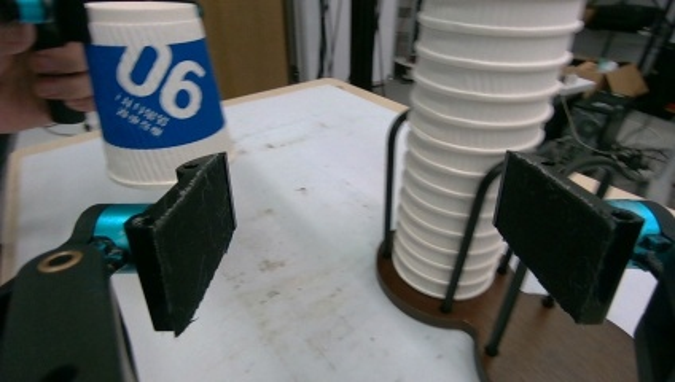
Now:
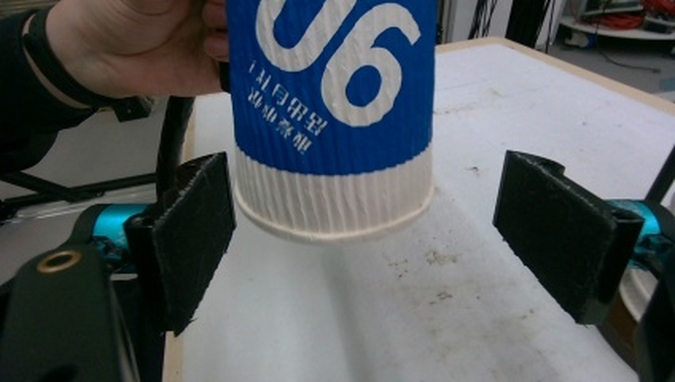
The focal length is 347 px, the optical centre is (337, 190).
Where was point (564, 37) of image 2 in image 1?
[401, 73]
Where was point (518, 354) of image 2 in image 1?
[327, 323]
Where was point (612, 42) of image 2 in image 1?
hidden
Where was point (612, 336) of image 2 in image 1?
[388, 293]
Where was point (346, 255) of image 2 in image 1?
hidden
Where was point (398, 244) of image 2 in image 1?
[236, 261]
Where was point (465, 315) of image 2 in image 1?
[289, 305]
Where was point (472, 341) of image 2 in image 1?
[293, 323]
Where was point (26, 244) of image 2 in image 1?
out of view
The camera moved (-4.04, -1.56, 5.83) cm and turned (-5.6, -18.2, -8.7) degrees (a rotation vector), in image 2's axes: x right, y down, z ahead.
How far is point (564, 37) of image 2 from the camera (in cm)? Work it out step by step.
Match in image 1: (401, 73)
Lens distortion: small
Corrected for the turn = (401, 73) rotated by (5.6, 18.2, 8.7) degrees = (556, 37)
Parallax in x = 556 − 564 = -8 px, too small to triangulate
Estimated depth ≈ 243.1 cm
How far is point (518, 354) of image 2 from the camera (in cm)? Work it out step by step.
Match in image 1: (327, 323)
Lens distortion: small
Corrected for the turn = (327, 323) rotated by (5.6, 18.2, 8.7) degrees = (420, 294)
Parallax in x = 420 − 518 = -98 px
Pixels from centre = 420 − 337 = 83 px
Depth = (focal length × move right − pixels from centre × move ahead) / parallax = (347 × (-4.04) − 83 × 5.83) / (-98) = (-1401.88 − 483.89) / (-98) = -1885.77 / (-98) = 19.2 cm
